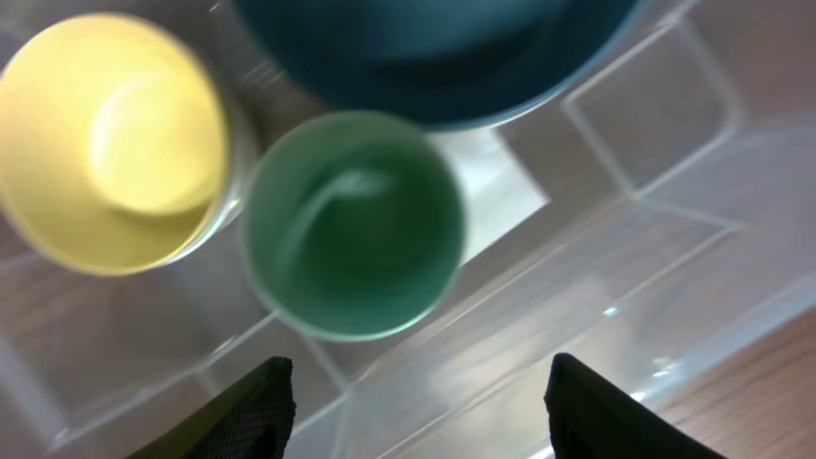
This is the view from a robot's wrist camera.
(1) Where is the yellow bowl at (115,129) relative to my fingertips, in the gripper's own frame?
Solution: Left: 17.1 cm, up: 2.0 cm and forward: 16.8 cm
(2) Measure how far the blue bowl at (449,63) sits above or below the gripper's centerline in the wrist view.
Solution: Up: 5.6 cm
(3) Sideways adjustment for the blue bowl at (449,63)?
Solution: Right: 2.0 cm
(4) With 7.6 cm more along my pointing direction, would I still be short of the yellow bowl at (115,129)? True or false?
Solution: True
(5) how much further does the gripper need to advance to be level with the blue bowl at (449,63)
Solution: About 15.0 cm
